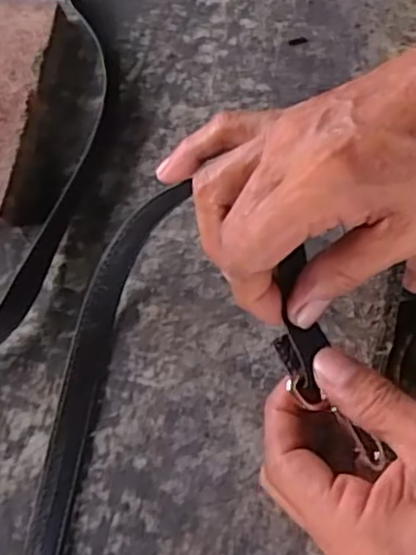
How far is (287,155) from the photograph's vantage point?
0.764 feet

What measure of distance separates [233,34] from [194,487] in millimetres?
255

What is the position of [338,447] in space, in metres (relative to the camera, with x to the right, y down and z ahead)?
(0.056, 0.070, 0.285)

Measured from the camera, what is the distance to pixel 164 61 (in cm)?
39.0

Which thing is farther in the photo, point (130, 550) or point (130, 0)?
point (130, 0)

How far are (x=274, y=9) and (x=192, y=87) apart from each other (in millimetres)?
74

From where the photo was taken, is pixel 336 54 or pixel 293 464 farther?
pixel 336 54

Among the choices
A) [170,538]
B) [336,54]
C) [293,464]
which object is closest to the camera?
[293,464]

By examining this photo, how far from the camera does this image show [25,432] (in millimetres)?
351

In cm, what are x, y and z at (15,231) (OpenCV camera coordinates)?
(-10.4, -2.8, 37.8)

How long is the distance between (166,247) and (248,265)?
133 millimetres

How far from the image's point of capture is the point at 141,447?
0.340 m

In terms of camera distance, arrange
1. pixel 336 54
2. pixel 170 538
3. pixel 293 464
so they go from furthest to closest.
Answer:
pixel 336 54 > pixel 170 538 > pixel 293 464

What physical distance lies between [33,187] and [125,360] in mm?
112

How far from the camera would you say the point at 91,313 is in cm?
34.7

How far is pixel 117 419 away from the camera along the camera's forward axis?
345mm

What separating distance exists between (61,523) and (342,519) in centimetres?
15.8

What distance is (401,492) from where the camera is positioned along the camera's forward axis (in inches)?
9.21

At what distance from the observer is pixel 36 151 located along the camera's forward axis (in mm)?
382

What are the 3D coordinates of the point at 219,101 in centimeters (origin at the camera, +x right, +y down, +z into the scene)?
(0.7, -10.6, 38.0)

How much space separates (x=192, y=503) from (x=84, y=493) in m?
0.052

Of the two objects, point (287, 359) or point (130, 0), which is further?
point (130, 0)

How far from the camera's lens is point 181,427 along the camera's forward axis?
0.339m
